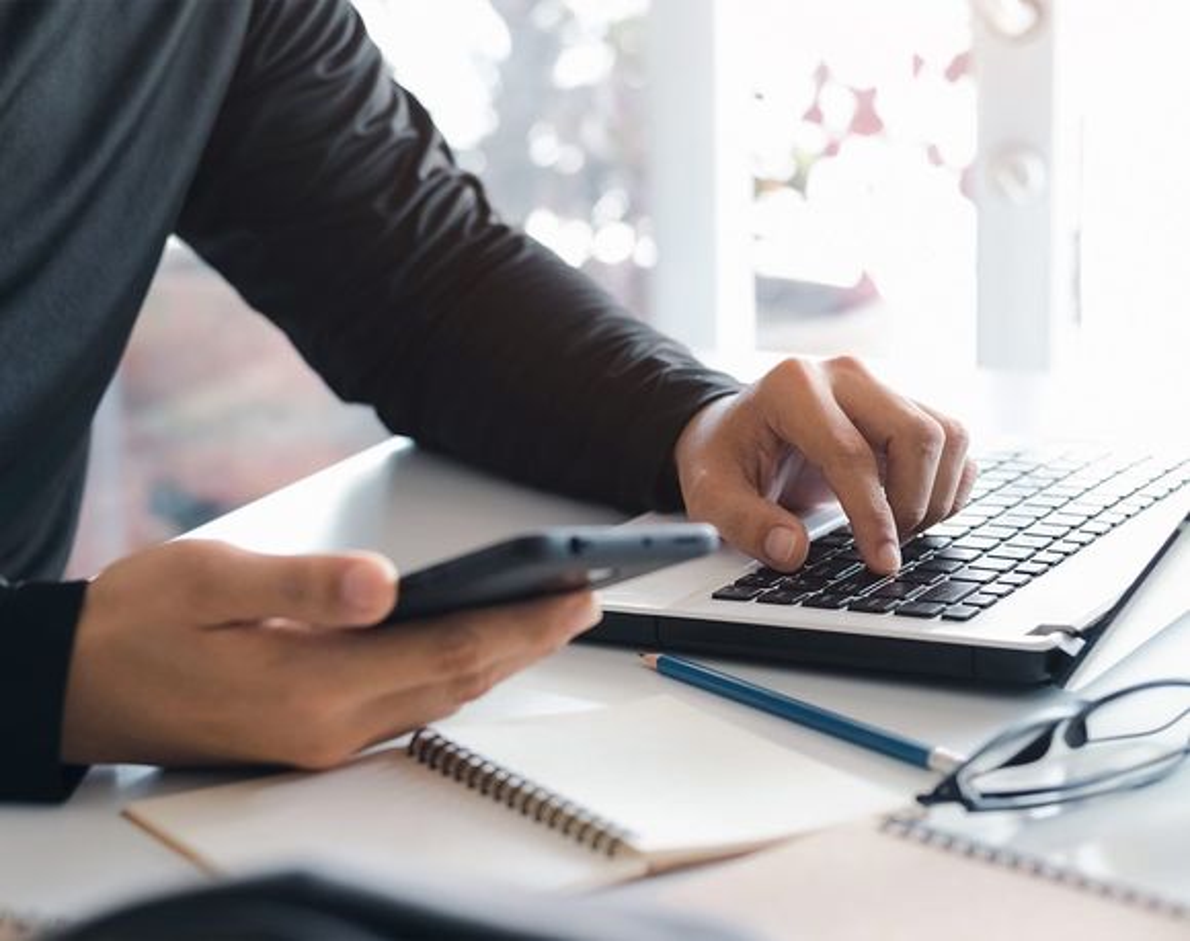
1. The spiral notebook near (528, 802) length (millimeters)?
267 mm.
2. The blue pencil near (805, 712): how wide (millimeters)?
8 mm.
